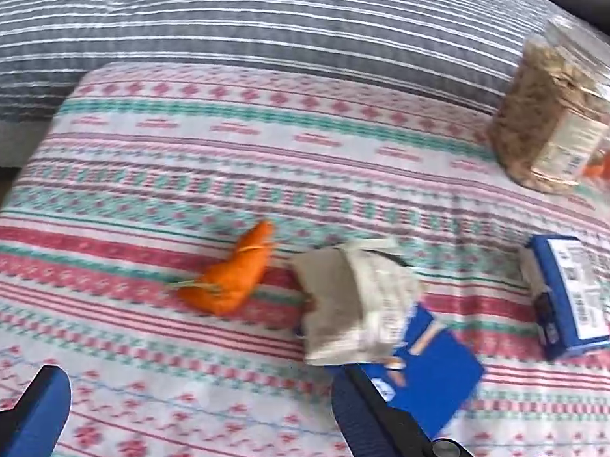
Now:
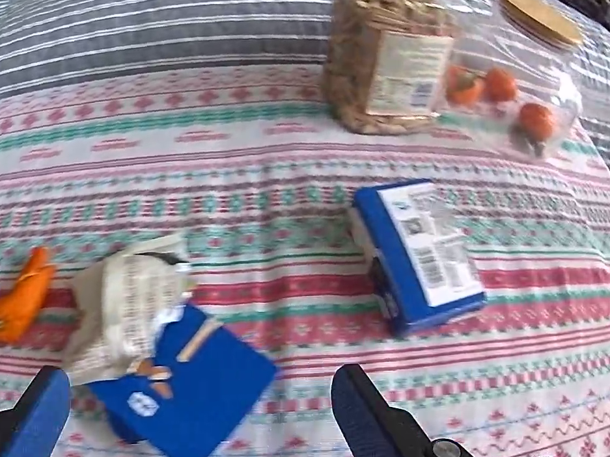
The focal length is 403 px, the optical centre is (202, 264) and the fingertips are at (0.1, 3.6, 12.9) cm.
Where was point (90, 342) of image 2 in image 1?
[346, 325]
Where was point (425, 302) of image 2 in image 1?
[577, 335]
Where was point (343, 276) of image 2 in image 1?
[516, 304]
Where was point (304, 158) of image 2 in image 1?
[483, 196]
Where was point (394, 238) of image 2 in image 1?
[559, 280]
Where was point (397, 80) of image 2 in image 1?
[561, 149]
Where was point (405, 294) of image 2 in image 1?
[565, 326]
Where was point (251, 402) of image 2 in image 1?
[463, 398]
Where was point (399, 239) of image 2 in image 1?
[562, 282]
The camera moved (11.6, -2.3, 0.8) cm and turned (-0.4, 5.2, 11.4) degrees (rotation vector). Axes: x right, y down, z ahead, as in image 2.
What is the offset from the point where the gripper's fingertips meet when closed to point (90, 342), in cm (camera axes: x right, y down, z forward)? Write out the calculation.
Same point in image 1: (346, 325)
Lens distortion: small
Corrected for the turn = (346, 325) rotated by (0.4, -5.2, -11.4) degrees = (315, 295)
Disparity in x = 315 - 90 = 225 px
Pixels from centre = 315 - 202 = 113 px
Depth = (focal length * move right - pixels from centre * move ahead) / disparity = (403 * 11.6 - 113 * 0.8) / 225 = (4674.8 - 90.4) / 225 = 4584.4 / 225 = 20.4 cm
Right of the camera ~ -5.9 cm
Down from the camera ~ 4.1 cm
From the fingertips = (right, down, depth) - fingertips = (-5.9, 4.1, 20.4) - (0.1, 3.6, 12.9) = (-6.0, 0.5, 7.5) cm
Between the fingers? no
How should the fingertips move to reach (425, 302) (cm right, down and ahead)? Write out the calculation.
Same point in image 1: (577, 335)
Lens distortion: too large to triangulate
Depth by eye ~ 18.7 cm
Right of the camera ~ 11.7 cm
Down from the camera ~ 2.0 cm
From the fingertips = (right, down, depth) - fingertips = (11.7, 2.0, 18.7) - (0.1, 3.6, 12.9) = (11.6, -1.6, 5.8) cm
Between the fingers? no
